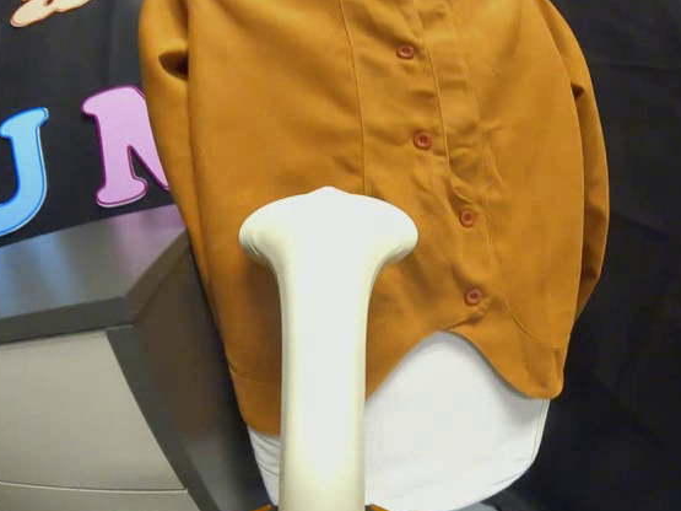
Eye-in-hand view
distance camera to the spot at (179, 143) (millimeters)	303
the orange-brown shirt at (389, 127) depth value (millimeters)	331
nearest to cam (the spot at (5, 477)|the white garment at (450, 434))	spot at (5, 477)
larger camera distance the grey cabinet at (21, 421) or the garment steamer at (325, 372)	grey cabinet
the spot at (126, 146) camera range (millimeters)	764
